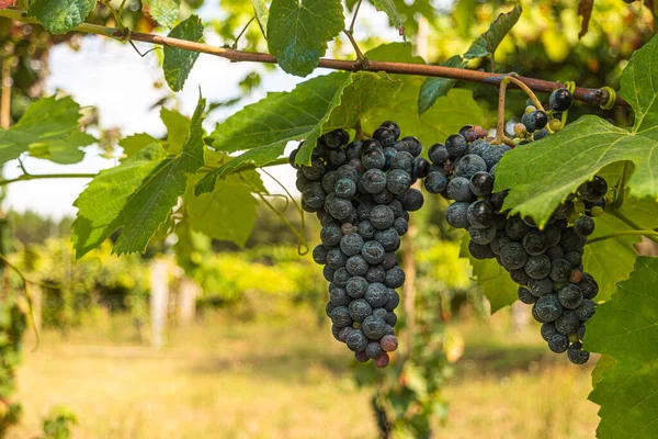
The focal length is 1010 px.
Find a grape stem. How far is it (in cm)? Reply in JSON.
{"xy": [501, 115], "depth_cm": 60.9}
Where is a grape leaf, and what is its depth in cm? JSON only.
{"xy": [297, 120], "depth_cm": 68.2}
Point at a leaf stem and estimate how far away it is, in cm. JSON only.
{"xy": [622, 187], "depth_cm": 62.3}
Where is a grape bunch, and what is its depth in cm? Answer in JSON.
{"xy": [521, 236], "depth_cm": 57.8}
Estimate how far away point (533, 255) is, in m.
0.577
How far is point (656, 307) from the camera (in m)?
0.582
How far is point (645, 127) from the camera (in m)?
0.584
